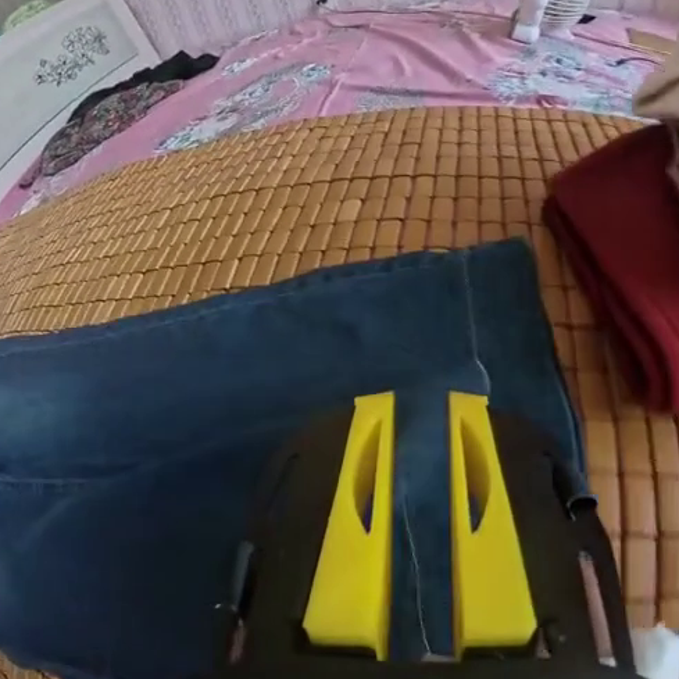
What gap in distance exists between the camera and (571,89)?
1.613 feet

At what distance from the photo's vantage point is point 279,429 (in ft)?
0.87

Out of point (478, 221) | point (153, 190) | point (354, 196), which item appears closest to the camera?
point (478, 221)

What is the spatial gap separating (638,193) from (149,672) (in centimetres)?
48.0

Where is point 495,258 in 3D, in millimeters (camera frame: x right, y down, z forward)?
(120, -66, 289)

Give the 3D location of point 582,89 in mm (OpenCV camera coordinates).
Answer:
(366, -429, 488)

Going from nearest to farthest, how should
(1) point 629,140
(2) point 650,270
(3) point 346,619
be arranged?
(3) point 346,619 → (2) point 650,270 → (1) point 629,140

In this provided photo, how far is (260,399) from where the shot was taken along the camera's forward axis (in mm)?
284

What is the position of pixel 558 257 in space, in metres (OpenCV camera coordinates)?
(0.181, -0.075, 0.292)

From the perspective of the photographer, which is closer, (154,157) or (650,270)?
(650,270)

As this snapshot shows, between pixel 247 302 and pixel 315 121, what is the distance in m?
0.37

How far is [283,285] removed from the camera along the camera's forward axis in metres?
0.35

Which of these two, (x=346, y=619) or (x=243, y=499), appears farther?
(x=243, y=499)

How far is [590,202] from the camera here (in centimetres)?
24.9

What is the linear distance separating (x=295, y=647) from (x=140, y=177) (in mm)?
774

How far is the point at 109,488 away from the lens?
0.28 metres

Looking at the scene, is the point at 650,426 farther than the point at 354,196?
No

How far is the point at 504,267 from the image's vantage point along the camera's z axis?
28.2 cm

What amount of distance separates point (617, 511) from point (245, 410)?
10.22 inches

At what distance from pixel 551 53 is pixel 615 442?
31.75 inches

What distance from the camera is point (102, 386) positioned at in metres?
0.35

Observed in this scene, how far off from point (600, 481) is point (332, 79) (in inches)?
30.87

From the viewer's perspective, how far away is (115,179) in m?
0.69
